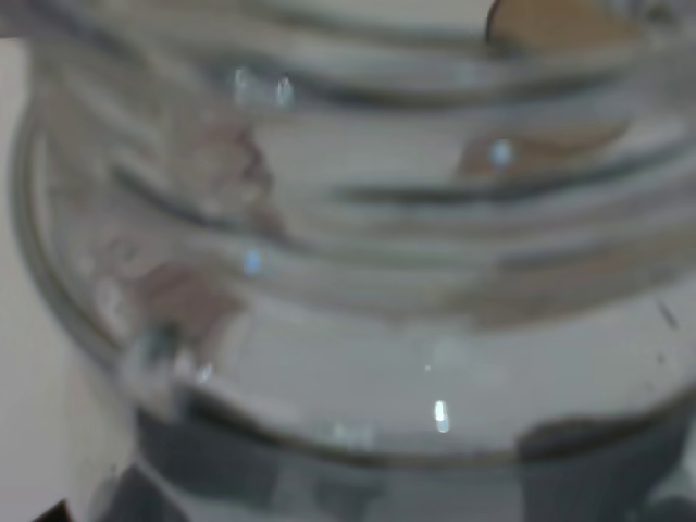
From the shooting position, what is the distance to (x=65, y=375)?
10.70 inches

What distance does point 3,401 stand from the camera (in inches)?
10.50

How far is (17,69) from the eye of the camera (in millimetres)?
362

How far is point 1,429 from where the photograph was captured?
26.1 centimetres

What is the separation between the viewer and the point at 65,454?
25.6 cm

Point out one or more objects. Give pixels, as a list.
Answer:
- bottle [359, 327]
